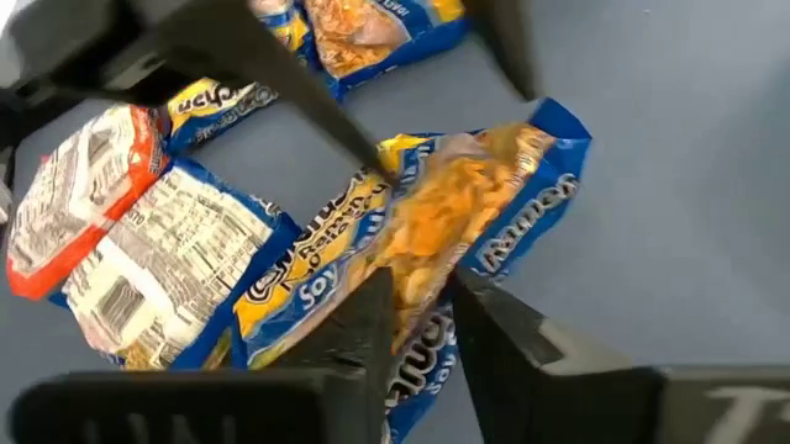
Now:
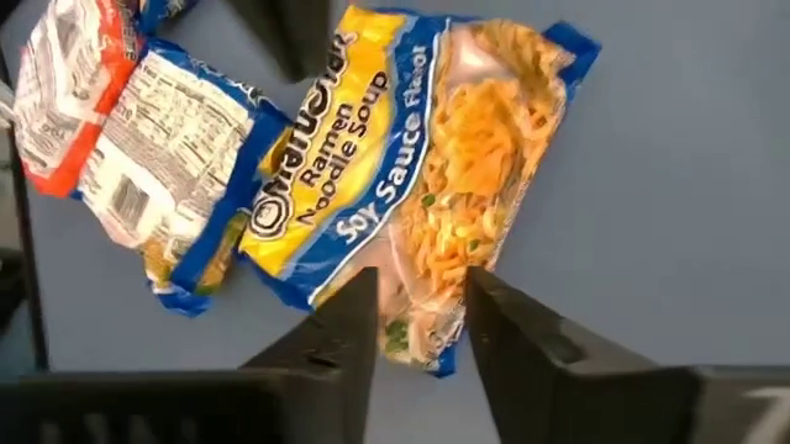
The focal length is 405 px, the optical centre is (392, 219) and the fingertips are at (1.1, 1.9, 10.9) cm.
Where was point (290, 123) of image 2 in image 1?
[303, 231]
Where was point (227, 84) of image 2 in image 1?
[247, 198]
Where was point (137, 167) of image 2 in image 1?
[138, 268]
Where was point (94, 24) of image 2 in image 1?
[127, 142]
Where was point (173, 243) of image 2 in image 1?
[162, 349]
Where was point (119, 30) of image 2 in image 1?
[149, 148]
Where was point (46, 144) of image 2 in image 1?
[41, 243]
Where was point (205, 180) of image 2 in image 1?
[212, 283]
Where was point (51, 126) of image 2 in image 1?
[54, 225]
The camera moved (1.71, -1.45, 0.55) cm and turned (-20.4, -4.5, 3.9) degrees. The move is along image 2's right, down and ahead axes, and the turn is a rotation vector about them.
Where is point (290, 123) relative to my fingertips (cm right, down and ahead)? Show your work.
In image 1: (303, 231)
Lens distortion: small
Without the rotation = (303, 231) rotated by (20.4, 4.5, -3.9) degrees = (328, 88)
Disparity in x = 328 − 290 = 38 px
Pixels from centre = 328 − 392 = -64 px
Depth = (focal length × move right − pixels from centre × move ahead) / disparity = (405 × 1.71 − (-64) × 0.55) / 38 = (692.55 − (-35.2)) / 38 = 727.75 / 38 = 19.2 cm
Right of the camera = (x − centre x) × depth / focal length = (290 − 392) × 19.2 / 405 = -4.8 cm
Down from the camera = (y − centre y) × depth / focal length = (123 − 219) × 19.2 / 405 = -4.6 cm
From the fingertips = (right, down, depth) − fingertips = (-4.8, -4.6, 19.2) − (1.1, 1.9, 10.9) = (-5.9, -6.5, 8.3) cm
Is that point where the fingertips would close? no
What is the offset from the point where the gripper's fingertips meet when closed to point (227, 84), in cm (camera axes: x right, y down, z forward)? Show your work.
In image 1: (247, 198)
Lens distortion: small
Without the rotation = (247, 198) rotated by (20.4, 4.5, -3.9) degrees = (266, 57)
Disparity in x = 266 − 227 = 39 px
Pixels from centre = 266 − 392 = -126 px
Depth = (focal length × move right − pixels from centre × move ahead) / disparity = (405 × 1.71 − (-126) × 0.55) / 39 = (692.55 − (-69.3)) / 39 = 761.85 / 39 = 19.5 cm
Right of the camera = (x − centre x) × depth / focal length = (227 − 392) × 19.5 / 405 = -7.9 cm
Down from the camera = (y − centre y) × depth / focal length = (84 − 219) × 19.5 / 405 = -6.5 cm
From the fingertips = (right, down, depth) − fingertips = (-7.9, -6.5, 19.5) − (1.1, 1.9, 10.9) = (-9.0, -8.4, 8.6) cm
Is that point where the fingertips would close? no
